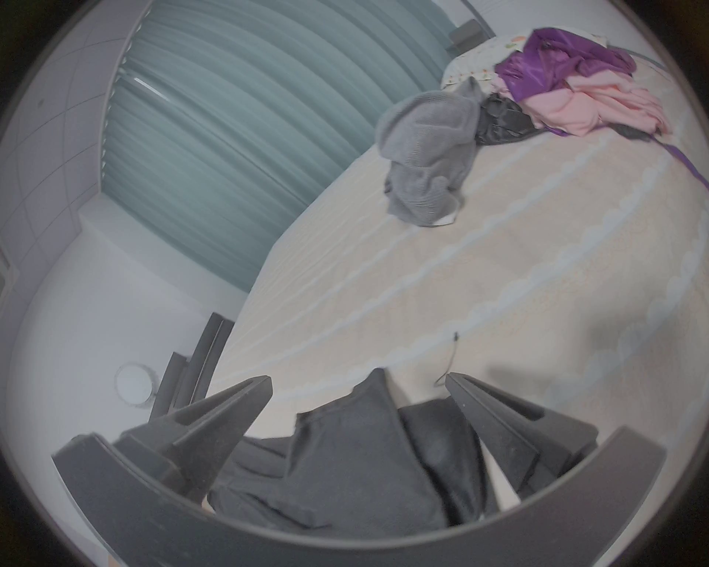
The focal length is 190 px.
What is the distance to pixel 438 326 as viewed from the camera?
0.511ft

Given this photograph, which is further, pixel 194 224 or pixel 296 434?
pixel 194 224

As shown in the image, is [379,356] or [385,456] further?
[379,356]

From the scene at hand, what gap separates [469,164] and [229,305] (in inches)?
104.46

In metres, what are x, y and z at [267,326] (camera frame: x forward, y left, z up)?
(0.492, 0.239, -0.117)

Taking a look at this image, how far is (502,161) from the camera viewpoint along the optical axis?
0.605ft

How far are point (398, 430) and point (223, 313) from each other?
257.5 cm

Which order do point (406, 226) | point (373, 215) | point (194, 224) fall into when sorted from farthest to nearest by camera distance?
point (194, 224) > point (373, 215) > point (406, 226)

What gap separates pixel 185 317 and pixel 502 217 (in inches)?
111.35

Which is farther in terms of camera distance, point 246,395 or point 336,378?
point 336,378

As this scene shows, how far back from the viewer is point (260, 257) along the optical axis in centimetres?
195.8

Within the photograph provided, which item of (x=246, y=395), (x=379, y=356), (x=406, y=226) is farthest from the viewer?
(x=406, y=226)

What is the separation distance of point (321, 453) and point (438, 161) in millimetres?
349

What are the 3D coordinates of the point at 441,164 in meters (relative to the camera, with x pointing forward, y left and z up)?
(0.204, -0.109, 0.150)

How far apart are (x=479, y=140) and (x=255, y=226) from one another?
1.87 meters

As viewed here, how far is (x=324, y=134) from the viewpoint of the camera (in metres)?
1.09

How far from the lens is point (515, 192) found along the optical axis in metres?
0.15

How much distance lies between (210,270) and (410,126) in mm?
2724

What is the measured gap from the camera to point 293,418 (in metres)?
0.22

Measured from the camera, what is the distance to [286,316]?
0.42m

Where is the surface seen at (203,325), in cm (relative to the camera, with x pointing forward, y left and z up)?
(197.2, 188.1, -52.1)

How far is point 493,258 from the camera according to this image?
14.6 cm

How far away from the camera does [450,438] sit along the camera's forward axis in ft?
0.29
